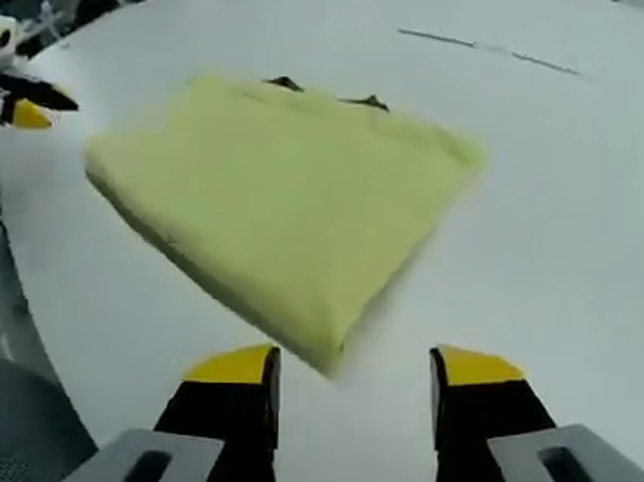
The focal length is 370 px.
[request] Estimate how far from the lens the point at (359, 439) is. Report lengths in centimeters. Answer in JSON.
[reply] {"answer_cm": 16.3}
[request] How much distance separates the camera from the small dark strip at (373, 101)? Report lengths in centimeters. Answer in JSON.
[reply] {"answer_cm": 33.1}
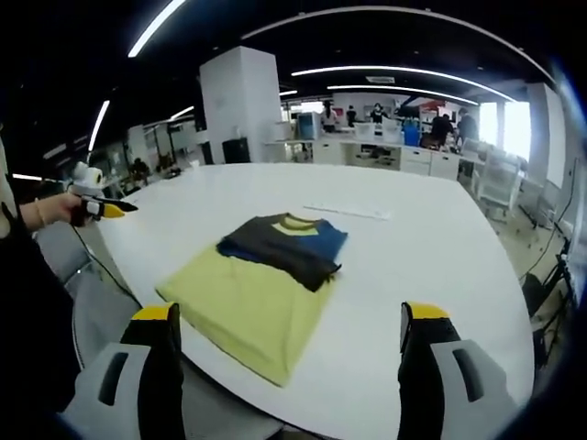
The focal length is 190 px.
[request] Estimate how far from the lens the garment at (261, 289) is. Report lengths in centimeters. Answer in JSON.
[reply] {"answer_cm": 37.2}
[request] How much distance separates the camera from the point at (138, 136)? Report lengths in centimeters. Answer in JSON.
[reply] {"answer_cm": 504.7}
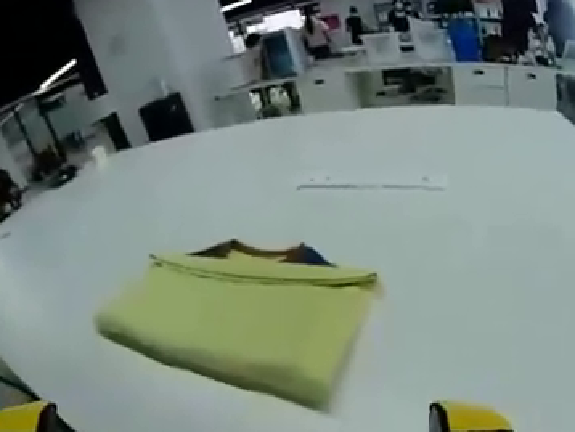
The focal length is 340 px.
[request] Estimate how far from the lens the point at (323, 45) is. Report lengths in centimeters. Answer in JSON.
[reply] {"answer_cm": 433.8}
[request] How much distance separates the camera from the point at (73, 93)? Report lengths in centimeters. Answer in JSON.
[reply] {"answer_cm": 615.7}
